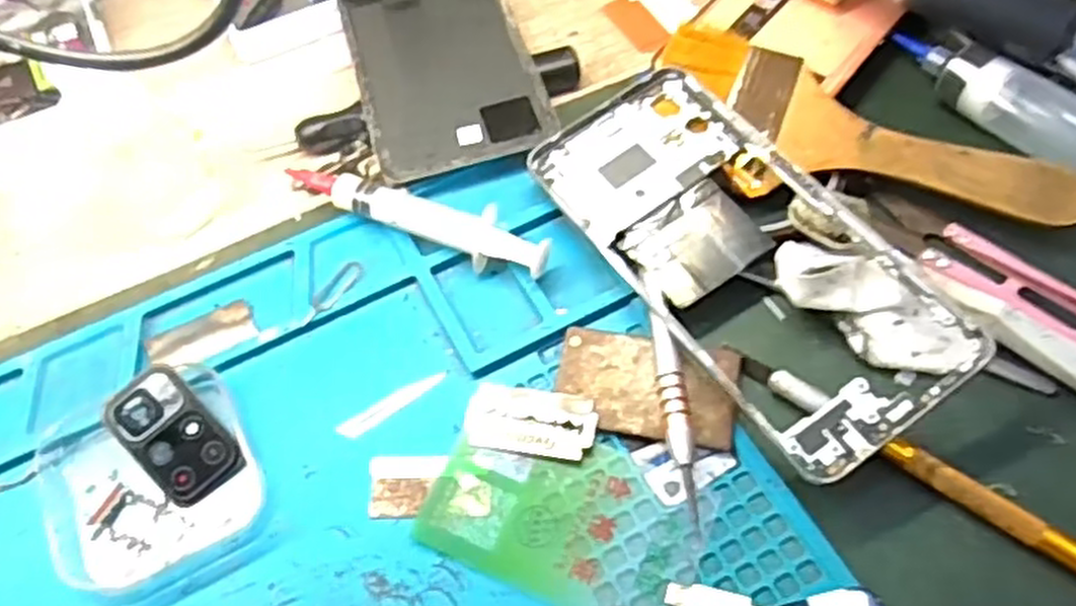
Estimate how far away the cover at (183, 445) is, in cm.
26.7
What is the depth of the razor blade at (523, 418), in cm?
27.1
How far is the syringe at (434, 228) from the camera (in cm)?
31.0
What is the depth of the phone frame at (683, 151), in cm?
29.0
